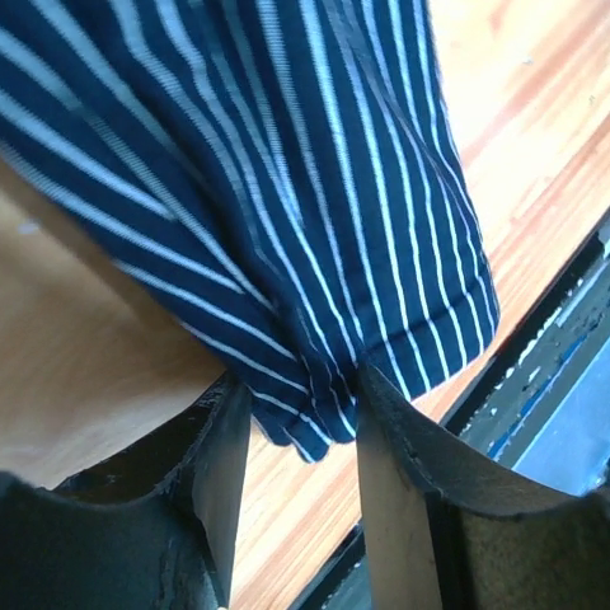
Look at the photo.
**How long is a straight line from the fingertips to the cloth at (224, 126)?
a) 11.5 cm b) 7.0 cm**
b

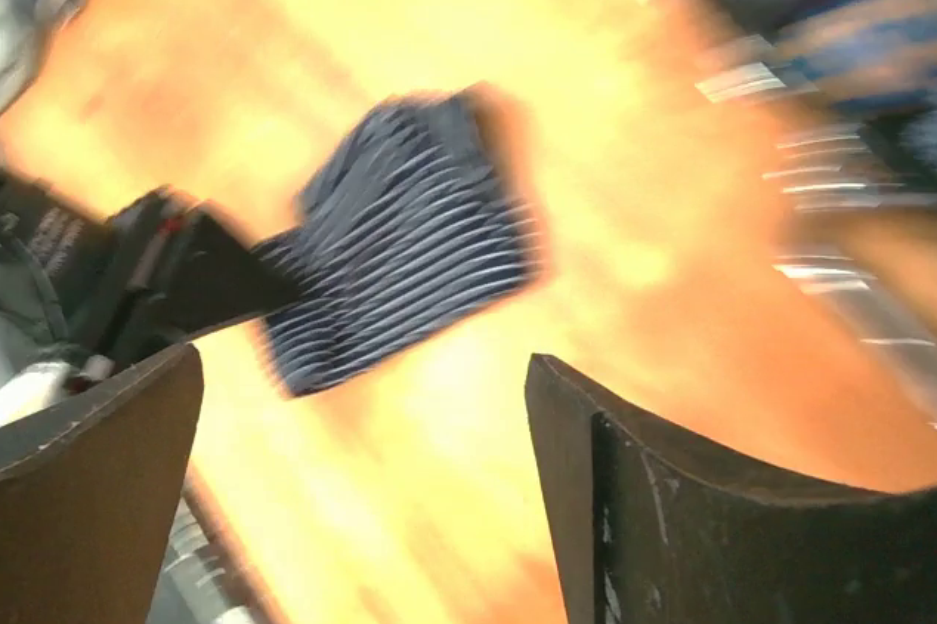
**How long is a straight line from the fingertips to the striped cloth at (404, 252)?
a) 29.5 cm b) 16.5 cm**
b

